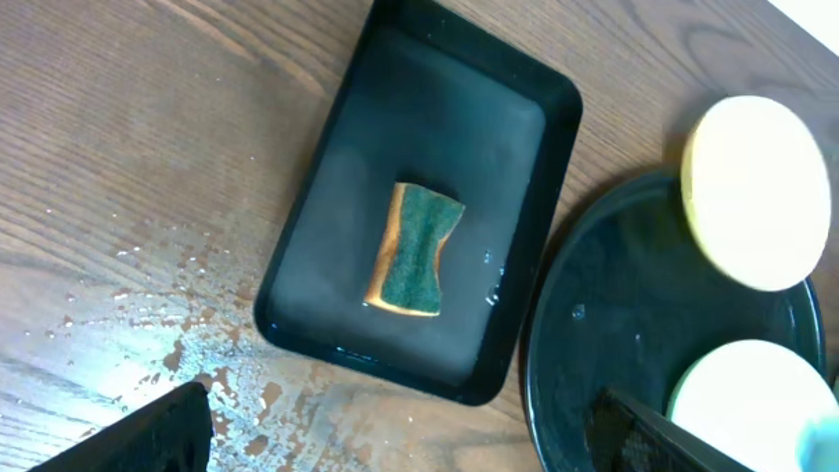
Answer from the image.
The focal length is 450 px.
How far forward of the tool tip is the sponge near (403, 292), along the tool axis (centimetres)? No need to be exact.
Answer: 20
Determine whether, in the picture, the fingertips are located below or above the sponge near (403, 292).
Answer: below
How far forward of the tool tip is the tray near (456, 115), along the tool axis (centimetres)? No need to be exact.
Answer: 31
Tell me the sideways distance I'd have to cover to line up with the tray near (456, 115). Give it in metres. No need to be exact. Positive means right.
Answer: 0.05
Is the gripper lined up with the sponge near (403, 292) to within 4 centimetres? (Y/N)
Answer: N
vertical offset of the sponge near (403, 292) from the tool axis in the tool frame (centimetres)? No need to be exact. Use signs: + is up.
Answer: -10
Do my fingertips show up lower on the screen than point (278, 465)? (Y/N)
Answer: N
